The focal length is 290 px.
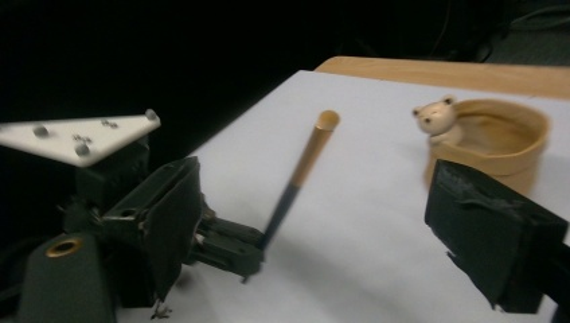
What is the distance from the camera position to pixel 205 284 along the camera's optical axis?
308 millimetres

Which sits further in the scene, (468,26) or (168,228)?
(468,26)

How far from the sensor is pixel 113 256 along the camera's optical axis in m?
0.064

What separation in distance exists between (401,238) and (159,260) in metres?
0.243

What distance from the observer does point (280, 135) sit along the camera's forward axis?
1.521 ft

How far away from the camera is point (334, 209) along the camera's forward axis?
319 mm

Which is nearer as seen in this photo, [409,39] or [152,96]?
[152,96]

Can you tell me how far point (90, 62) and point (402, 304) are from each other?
0.799 m

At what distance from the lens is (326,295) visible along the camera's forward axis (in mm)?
253

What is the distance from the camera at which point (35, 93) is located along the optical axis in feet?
2.036

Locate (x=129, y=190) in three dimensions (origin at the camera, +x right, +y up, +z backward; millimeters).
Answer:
(-112, -21, -210)

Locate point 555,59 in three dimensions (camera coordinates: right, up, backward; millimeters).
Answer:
(1177, 439, -1262)

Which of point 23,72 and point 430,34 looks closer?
point 23,72

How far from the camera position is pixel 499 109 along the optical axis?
9.50 inches

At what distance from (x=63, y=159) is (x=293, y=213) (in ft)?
0.734

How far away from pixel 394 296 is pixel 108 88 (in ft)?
2.565

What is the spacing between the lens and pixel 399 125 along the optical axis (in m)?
0.377
